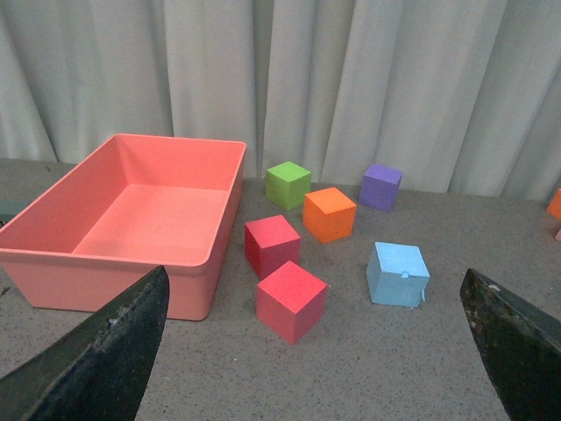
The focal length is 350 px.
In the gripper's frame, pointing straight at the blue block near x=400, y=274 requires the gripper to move down.
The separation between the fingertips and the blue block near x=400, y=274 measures 35.9 centimetres.
